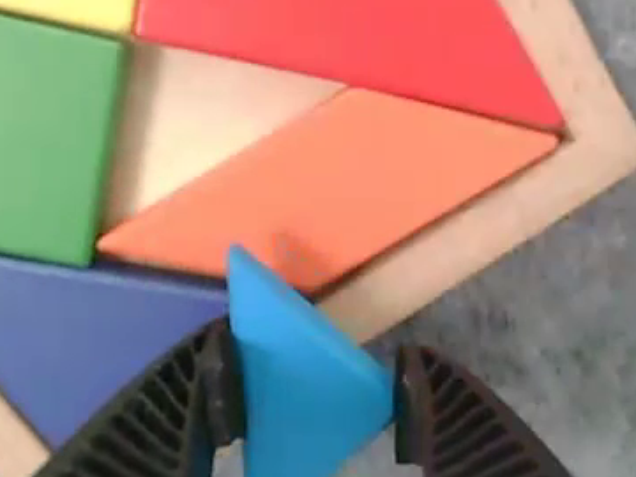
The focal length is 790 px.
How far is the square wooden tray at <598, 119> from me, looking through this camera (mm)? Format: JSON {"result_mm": 125}
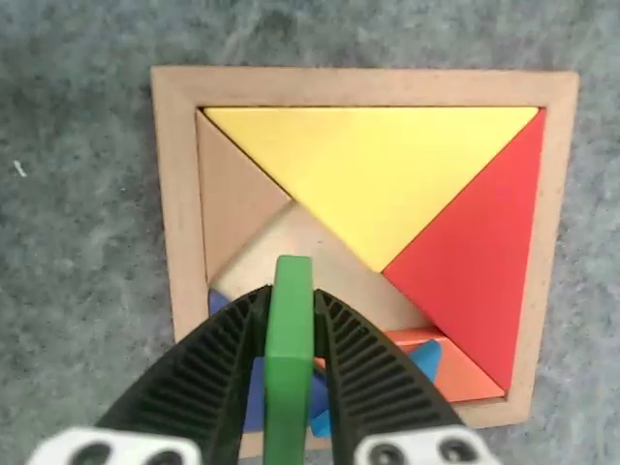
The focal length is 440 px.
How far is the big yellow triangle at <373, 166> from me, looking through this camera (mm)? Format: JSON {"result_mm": 125}
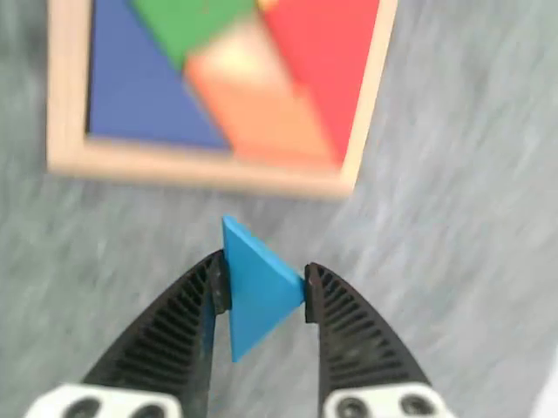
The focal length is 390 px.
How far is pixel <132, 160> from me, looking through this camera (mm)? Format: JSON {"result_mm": 131}
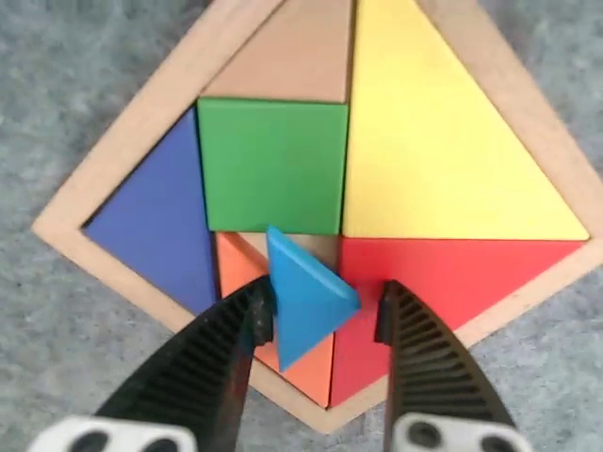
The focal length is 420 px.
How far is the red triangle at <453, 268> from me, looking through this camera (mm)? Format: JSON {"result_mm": 123}
